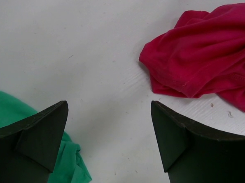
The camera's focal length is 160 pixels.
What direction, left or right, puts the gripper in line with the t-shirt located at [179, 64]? right
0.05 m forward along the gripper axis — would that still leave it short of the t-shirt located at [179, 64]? yes
